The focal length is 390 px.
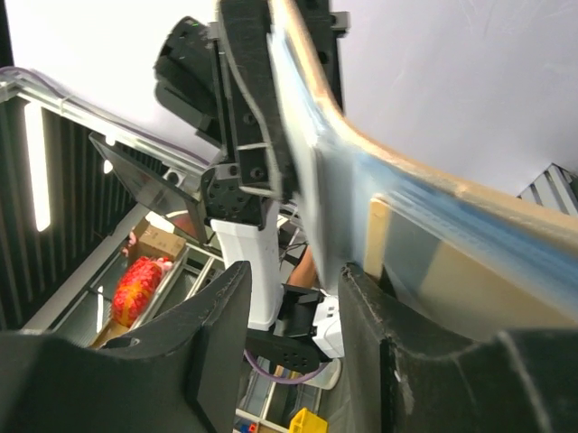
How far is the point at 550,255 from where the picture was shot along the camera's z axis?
0.08 metres

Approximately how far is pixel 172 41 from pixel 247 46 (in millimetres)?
119

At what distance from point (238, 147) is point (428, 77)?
0.46 m

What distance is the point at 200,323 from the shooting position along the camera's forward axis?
0.09 metres

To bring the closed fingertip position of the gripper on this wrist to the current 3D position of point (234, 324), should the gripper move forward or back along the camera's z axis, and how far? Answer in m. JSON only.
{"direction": "back", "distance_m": 0.041}

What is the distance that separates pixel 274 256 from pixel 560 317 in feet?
1.13

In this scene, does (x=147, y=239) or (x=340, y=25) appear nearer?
(x=340, y=25)

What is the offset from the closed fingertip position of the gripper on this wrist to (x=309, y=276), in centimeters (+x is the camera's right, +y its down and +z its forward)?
(2.9, 6.7, 41.8)

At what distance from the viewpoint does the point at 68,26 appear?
650mm

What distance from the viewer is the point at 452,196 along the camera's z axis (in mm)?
83

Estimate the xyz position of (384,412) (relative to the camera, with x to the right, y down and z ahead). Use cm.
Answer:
(1.7, 3.5, 6.9)

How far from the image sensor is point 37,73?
729 millimetres

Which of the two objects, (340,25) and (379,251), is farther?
(340,25)

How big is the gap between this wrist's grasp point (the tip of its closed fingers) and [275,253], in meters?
0.27

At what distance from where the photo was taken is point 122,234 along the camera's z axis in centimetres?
450.1

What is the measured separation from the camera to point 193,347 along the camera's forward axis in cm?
7.2

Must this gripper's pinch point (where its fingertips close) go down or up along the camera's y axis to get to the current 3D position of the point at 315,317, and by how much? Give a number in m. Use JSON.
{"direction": "down", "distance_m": 0.106}

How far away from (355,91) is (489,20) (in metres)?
0.20

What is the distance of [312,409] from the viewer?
12.053 ft

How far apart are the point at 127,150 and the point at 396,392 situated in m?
0.78

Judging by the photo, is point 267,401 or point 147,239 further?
point 147,239

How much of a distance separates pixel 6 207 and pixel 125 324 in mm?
1469

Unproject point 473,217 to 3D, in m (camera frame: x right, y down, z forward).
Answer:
(0.039, 0.000, 0.081)

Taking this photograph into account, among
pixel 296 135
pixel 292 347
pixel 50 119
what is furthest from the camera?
pixel 50 119

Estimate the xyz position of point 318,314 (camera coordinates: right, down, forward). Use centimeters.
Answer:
(3.7, 12.1, 48.0)

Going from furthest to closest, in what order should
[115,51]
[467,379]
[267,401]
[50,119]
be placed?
[267,401], [50,119], [115,51], [467,379]

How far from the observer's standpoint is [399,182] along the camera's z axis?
0.09 m
